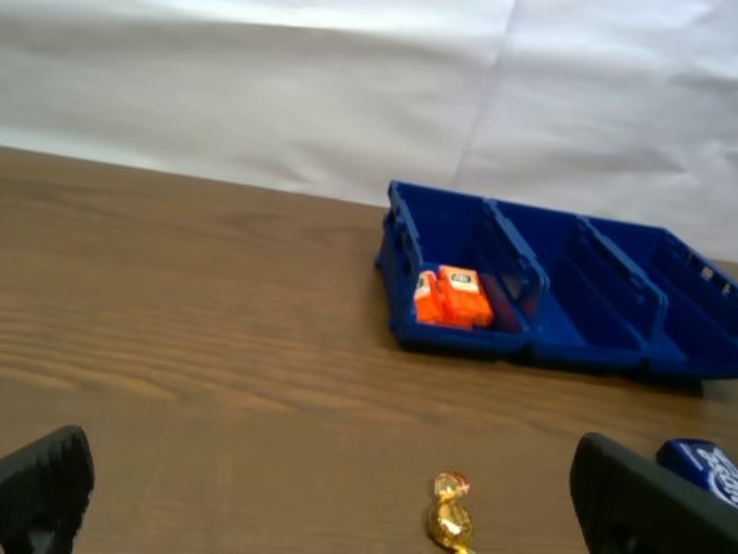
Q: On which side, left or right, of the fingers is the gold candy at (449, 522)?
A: Right.
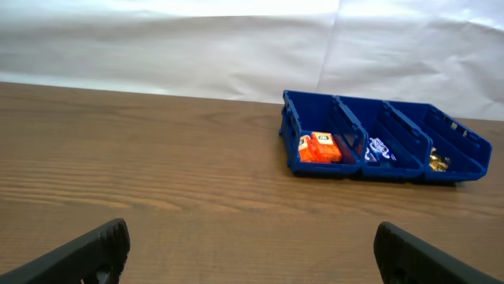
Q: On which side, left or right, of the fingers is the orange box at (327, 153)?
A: Right.
